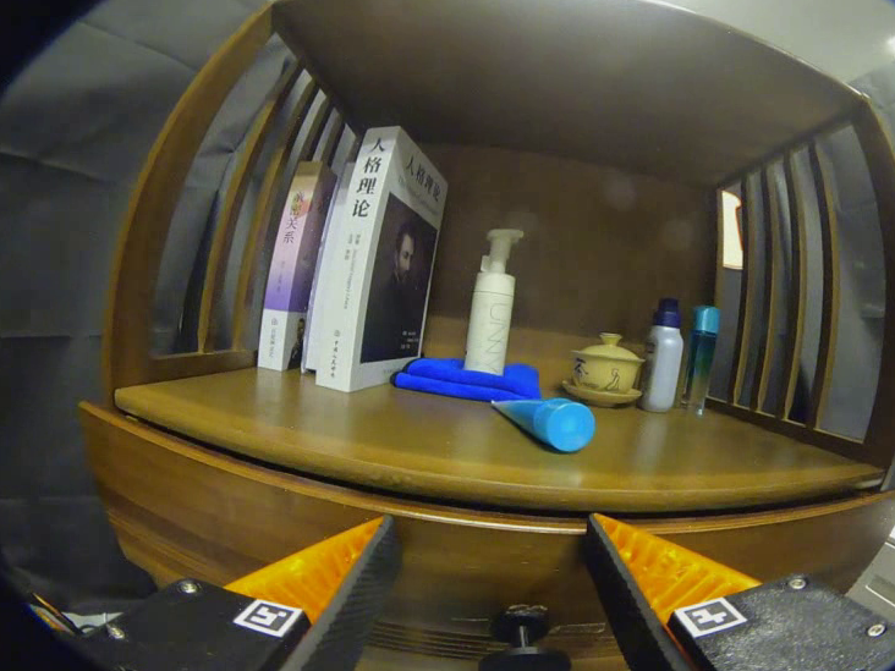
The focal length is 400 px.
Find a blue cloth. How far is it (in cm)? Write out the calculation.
Pixel: (434, 377)
Edges: (397, 373), (538, 385)
Apparent span = sqrt((538 - 397)^2 + (385 - 373)^2) = 142 px
Actual span ≈ 12.8 cm
Depth = focal length * actual span / apparent span = 400 * 12.8 / 142 = 36.1 cm
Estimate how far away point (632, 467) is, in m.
0.203
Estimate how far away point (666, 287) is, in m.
0.511
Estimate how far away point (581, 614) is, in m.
0.144
